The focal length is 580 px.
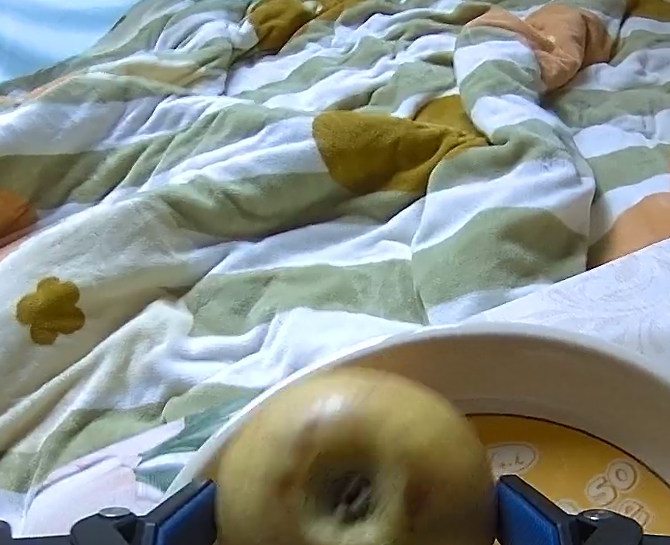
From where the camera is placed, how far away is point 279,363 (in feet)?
1.404

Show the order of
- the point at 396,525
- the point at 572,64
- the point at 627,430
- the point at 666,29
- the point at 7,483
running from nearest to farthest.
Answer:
the point at 396,525 → the point at 627,430 → the point at 7,483 → the point at 572,64 → the point at 666,29

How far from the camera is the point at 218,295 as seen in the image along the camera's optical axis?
505 millimetres

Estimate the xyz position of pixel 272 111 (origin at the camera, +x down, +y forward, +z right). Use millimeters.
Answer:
(-172, 598, -66)

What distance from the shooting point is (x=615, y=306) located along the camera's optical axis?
0.217 m

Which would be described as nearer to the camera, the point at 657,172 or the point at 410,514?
the point at 410,514

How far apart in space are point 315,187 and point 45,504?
1.334 ft

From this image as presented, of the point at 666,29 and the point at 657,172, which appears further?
the point at 666,29

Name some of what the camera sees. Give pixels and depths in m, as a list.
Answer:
- yellow-green apple (354, 501): 0.112 m
- cream plate (626, 369): 0.156 m

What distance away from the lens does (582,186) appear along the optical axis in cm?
45.4

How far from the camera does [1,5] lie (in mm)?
1024

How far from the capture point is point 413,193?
53.8cm

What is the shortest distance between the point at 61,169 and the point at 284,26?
428mm

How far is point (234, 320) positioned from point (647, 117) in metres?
0.551

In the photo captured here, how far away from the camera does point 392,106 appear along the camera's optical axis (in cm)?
67.6

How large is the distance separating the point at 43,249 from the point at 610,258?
20.22 inches

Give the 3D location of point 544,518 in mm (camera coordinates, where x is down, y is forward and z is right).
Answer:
(47, 100, 41)

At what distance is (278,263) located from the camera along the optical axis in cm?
52.1
